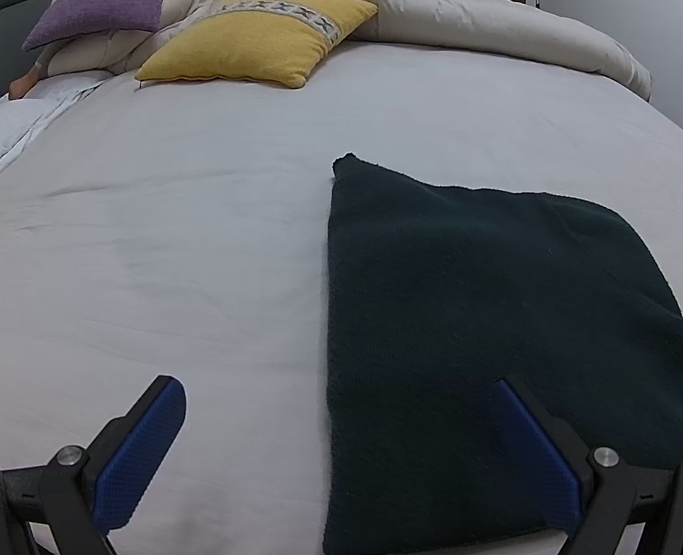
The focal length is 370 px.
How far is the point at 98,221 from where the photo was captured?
1.081ft

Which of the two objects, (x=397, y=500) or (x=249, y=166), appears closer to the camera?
(x=397, y=500)

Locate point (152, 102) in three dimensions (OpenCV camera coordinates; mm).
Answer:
(-354, -327, 576)

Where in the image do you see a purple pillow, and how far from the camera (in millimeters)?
(105, 2), 633 millimeters

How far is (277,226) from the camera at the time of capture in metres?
0.31

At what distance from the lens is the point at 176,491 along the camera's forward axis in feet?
0.55

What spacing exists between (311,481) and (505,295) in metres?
0.15

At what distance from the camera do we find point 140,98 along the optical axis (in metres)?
0.61

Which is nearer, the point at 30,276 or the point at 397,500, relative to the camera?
the point at 397,500

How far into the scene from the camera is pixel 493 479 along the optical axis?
0.13 m

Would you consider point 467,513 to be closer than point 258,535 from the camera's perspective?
Yes

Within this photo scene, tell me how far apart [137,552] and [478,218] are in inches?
12.08

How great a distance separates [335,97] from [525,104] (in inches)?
12.82

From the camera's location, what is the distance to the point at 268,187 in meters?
0.36

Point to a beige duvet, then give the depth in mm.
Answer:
(455, 14), 688 mm

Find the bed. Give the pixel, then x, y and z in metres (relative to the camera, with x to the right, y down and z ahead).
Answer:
[153,244], at (-0.169, -0.029, 0.303)

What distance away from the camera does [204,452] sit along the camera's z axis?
18.4cm

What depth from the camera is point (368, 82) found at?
1.897ft

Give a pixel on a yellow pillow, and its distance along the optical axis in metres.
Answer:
[262, 38], 0.577 metres

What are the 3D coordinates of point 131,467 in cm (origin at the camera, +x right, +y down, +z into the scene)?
(-5.1, 4.7, 7.1)

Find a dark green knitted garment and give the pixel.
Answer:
[486,334]

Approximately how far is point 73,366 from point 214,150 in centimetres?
30.3
